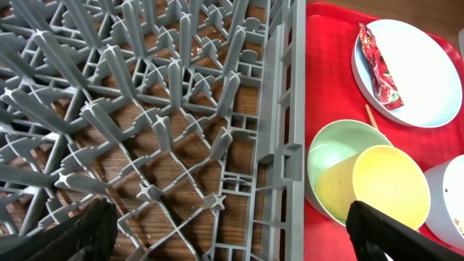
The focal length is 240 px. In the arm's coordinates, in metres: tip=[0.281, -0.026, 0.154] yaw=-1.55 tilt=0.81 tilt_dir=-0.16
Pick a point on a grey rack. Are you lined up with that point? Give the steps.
Grey rack: at (145, 130)
Spot straight below the gripper: (201, 214)
Error right in the picture ≈ -0.069 m
Error up in the picture ≈ 0.088 m
Picture right, in the arm's axes = (cos(yaw), sin(yaw)) = (cos(-1.55), sin(-1.55)) = (0.021, -1.000)
Picture up, in the arm's axes = (-sin(yaw), cos(yaw)) = (1.000, 0.021)
Move = error right · picture right + error up · picture up = -0.069 · (0.021, -1.000) + 0.088 · (1.000, 0.021) = (0.087, 0.071) m
New position = tip + move = (0.281, -0.026) + (0.087, 0.071) = (0.368, 0.045) m
Length of the move = √(0.087² + 0.071²) = 0.112 m
Lined up (within 0.02 m)? 0.112 ≥ 0.02, so no
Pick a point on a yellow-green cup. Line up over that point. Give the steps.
Yellow-green cup: at (380, 192)
Spot straight below the gripper: (201, 214)
Error right in the picture ≈ 0.170 m
Error up in the picture ≈ 0.022 m
Picture right, in the arm's axes = (cos(yaw), sin(yaw)) = (cos(-1.55), sin(-1.55)) = (0.021, -1.000)
Picture up, in the arm's axes = (-sin(yaw), cos(yaw)) = (1.000, 0.021)
Move = error right · picture right + error up · picture up = 0.170 · (0.021, -1.000) + 0.022 · (1.000, 0.021) = (0.026, -0.170) m
New position = tip + move = (0.281, -0.026) + (0.026, -0.170) = (0.307, -0.196) m
Length of the move = √(0.026² + (-0.170)²) = 0.172 m
Lined up already (within 0.02 m)? 0.172 ≥ 0.02, so no
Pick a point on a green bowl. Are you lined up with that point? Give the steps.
Green bowl: at (327, 145)
Spot straight below the gripper: (201, 214)
Error right in the picture ≈ 0.154 m
Error up in the picture ≈ 0.085 m
Picture right, in the arm's axes = (cos(yaw), sin(yaw)) = (cos(-1.55), sin(-1.55)) = (0.021, -1.000)
Picture up, in the arm's axes = (-sin(yaw), cos(yaw)) = (1.000, 0.021)
Move = error right · picture right + error up · picture up = 0.154 · (0.021, -1.000) + 0.085 · (1.000, 0.021) = (0.088, -0.152) m
New position = tip + move = (0.281, -0.026) + (0.088, -0.152) = (0.369, -0.178) m
Length of the move = √(0.088² + (-0.152)²) = 0.176 m
Lined up (within 0.02 m)? 0.176 ≥ 0.02, so no
